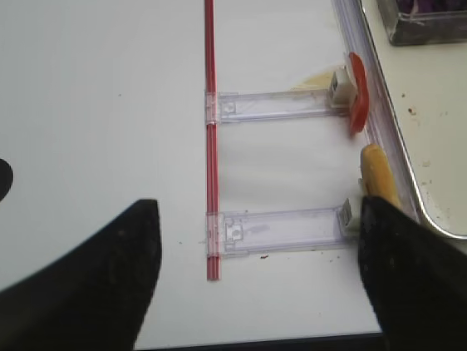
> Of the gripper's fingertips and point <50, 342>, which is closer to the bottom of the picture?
point <50, 342>
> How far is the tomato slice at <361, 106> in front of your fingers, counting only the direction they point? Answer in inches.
10.3 inches
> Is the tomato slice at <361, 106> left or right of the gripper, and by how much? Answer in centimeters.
9.8 centimeters to the right
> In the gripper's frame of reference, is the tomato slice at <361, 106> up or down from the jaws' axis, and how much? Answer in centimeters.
4.6 centimeters down
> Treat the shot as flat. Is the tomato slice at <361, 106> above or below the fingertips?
above
